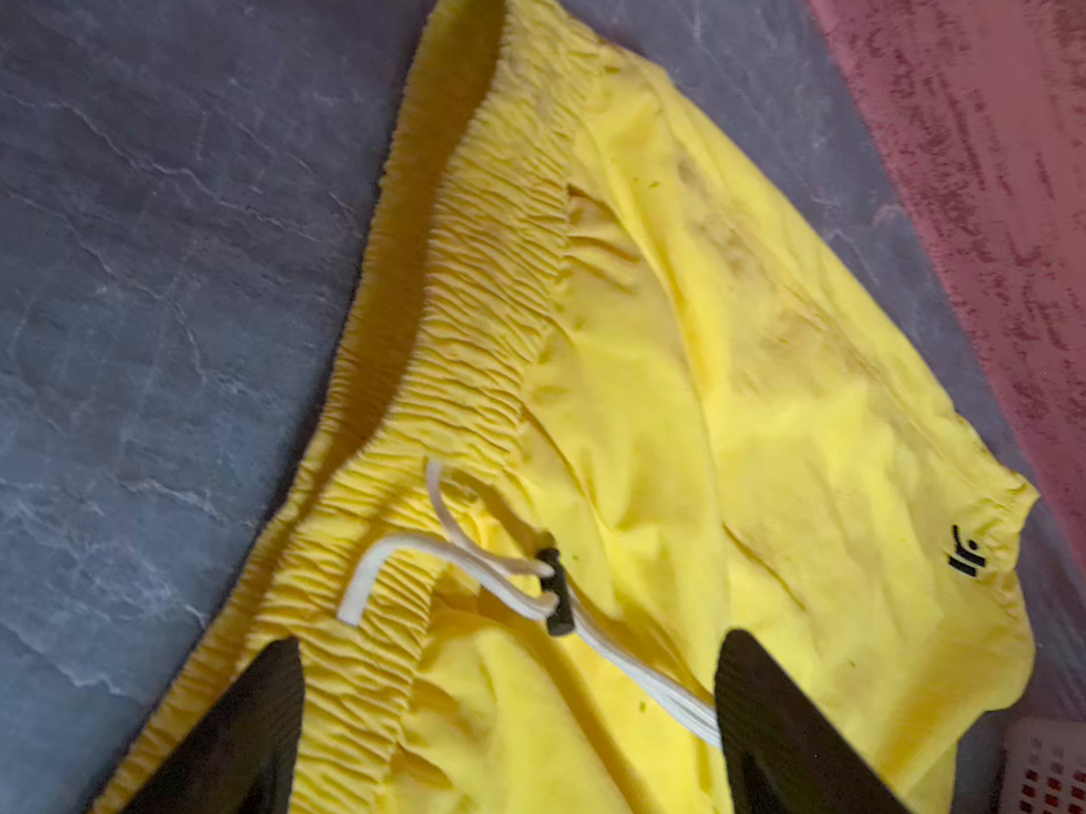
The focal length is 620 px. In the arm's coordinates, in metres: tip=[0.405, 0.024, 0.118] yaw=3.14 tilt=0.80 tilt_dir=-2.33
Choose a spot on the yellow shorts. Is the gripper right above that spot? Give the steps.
Yellow shorts: pixel (616, 338)
Going straight down, the gripper lands at: (321, 550)
Offset right in the picture ≈ 0.093 m
Offset up in the picture ≈ 0.054 m
Picture right, in the arm's axes = (cos(yaw), sin(yaw)) = (cos(3.14), sin(3.14)) = (-1.000, 0.002)
Picture up, in the arm's axes = (-sin(yaw), cos(yaw)) = (-0.002, -1.000)
Move = offset right * picture right + offset up * picture up = 0.093 * (-1.000, 0.002) + 0.054 * (-0.002, -1.000) = (-0.093, -0.054) m
Goal = tip + move = (0.405, 0.024) + (-0.093, -0.054) = (0.312, -0.030) m
Distance to move = sqrt((-0.093)^2 + (-0.054)^2) = 0.108 m
Lined up (within 0.02 m)? 0.108 >= 0.02, so no
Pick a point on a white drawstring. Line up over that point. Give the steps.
White drawstring: pixel (458, 551)
Going straight down, the gripper lands at: (321, 550)
Offset right in the picture ≈ 0.033 m
Offset up in the picture ≈ -0.002 m
Picture right, in the arm's axes = (cos(yaw), sin(yaw)) = (cos(3.14), sin(3.14)) = (-1.000, 0.002)
Picture up, in the arm's axes = (-sin(yaw), cos(yaw)) = (-0.002, -1.000)
Move = offset right * picture right + offset up * picture up = 0.033 * (-1.000, 0.002) + (-0.002) * (-0.002, -1.000) = (-0.033, 0.002) m
Goal = tip + move = (0.405, 0.024) + (-0.033, 0.002) = (0.372, 0.026) m
Distance to move = sqrt((-0.033)^2 + 0.002^2) = 0.033 m
Already lined up (within 0.02 m)? 0.033 >= 0.02, so no
